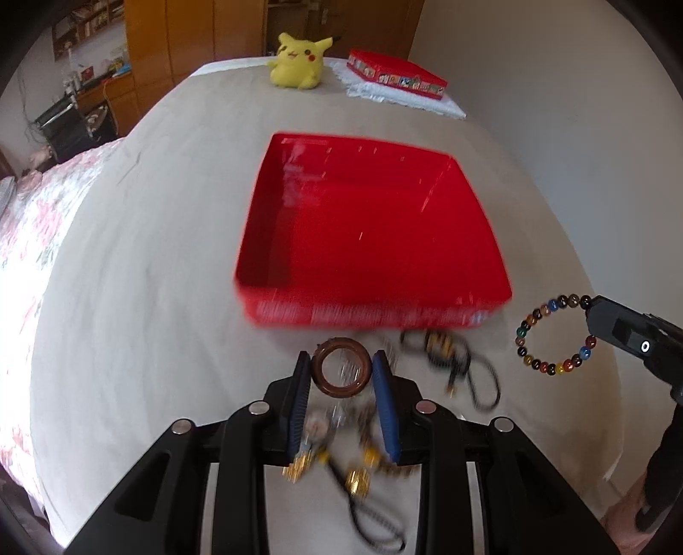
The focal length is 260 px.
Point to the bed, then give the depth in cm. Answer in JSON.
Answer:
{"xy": [150, 256], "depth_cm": 24.7}

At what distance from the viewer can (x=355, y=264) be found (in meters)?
0.283

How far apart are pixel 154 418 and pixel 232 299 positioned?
143 mm

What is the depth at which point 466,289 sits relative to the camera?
0.289 meters

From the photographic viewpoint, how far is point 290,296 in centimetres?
18.6

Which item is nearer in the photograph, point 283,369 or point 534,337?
point 283,369

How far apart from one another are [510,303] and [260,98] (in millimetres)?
637

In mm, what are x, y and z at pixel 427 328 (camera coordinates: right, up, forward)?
(88, -39, 257)

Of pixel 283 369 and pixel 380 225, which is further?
pixel 380 225

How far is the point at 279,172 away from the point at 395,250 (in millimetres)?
183

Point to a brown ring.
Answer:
(342, 368)

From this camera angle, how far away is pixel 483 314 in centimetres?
23.7

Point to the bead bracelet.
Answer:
[551, 337]

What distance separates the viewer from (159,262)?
0.806 ft

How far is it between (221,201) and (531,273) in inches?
17.99

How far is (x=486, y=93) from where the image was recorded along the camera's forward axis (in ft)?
3.107

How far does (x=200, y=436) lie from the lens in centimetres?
6.6

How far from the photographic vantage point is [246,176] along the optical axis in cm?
32.4

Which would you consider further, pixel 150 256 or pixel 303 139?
pixel 303 139

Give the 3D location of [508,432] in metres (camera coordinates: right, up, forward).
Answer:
(0.049, -0.042, 0.057)
